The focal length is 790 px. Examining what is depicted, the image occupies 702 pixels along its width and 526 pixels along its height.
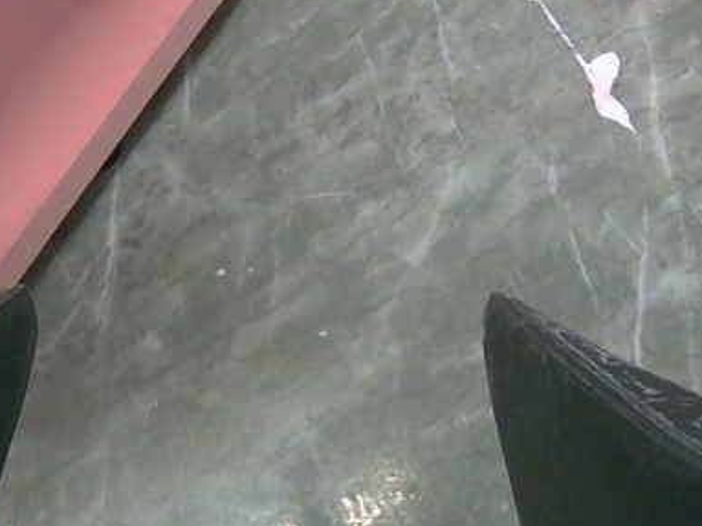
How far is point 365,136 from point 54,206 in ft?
0.384

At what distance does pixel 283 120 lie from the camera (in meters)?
0.302

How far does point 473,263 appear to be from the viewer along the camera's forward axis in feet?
0.880

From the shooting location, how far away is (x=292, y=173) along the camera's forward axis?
11.53 inches

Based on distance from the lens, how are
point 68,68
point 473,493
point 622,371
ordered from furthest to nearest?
point 68,68 → point 473,493 → point 622,371

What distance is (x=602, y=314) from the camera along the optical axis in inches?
10.04

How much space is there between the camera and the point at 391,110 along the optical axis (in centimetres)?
29.5

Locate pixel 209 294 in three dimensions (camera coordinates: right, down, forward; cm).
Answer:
(-5.1, 1.1, 28.0)

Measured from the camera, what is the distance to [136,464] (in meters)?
0.262

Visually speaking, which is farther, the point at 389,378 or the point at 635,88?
the point at 635,88

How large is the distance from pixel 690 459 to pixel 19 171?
0.849ft

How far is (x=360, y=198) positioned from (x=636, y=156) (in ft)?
0.310

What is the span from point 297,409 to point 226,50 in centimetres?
15.2

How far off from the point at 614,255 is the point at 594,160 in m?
0.035

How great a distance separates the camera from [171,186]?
0.300 m

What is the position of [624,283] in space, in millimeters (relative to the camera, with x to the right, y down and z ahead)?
(85, 6, 257)

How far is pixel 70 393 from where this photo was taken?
27.5cm

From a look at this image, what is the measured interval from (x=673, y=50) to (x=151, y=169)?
19.7 cm

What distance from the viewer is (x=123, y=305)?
0.934 feet

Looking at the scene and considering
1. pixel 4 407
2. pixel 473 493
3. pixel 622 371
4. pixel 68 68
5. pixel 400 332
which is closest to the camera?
pixel 622 371

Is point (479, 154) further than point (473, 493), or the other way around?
point (479, 154)

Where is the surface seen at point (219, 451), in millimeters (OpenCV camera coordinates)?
(-44, 61, 259)

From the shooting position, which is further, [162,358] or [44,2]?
[44,2]
